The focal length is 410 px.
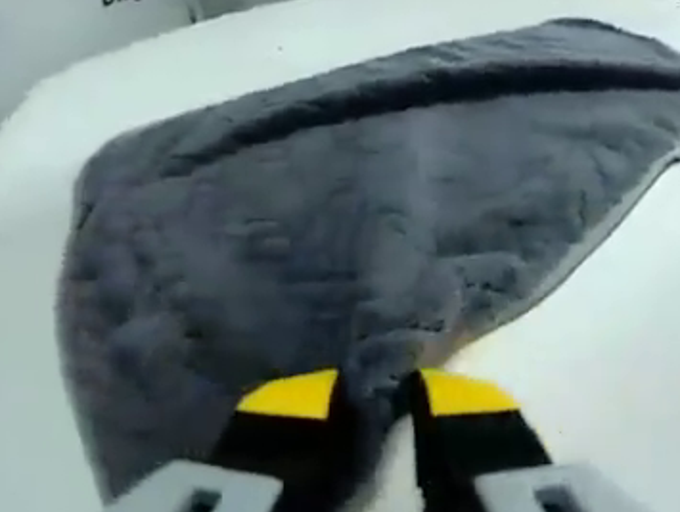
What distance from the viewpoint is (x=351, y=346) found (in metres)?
0.13

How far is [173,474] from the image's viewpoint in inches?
2.65

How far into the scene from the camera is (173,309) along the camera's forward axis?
159 millimetres

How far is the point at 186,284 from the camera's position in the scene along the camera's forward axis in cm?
16.9

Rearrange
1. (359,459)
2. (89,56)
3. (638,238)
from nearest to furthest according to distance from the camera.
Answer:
(359,459) < (638,238) < (89,56)

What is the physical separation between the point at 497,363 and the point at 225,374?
95mm

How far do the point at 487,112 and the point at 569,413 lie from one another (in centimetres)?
21.1

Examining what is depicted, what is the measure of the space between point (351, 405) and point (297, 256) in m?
0.08

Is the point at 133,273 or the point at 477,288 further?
the point at 133,273

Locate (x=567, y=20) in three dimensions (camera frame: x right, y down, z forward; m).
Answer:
(0.341, -0.348, 0.459)

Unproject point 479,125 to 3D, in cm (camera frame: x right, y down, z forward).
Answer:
(8.9, -8.2, 23.7)

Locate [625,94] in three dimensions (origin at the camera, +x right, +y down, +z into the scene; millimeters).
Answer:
(240, -128, 257)

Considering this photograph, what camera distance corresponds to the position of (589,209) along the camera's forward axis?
0.17m

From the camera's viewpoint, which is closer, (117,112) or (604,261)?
(604,261)

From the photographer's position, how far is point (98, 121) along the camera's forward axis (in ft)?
1.26

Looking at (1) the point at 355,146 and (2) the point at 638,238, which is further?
(1) the point at 355,146

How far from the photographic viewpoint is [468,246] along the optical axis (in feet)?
0.54

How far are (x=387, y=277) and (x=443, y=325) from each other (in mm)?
30

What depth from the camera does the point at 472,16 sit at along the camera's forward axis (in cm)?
53.6

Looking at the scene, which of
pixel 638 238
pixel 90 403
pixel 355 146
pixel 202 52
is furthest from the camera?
pixel 202 52

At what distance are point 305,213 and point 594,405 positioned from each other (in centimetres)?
14.8

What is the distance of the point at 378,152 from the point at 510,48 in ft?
0.85

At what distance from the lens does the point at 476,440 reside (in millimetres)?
77
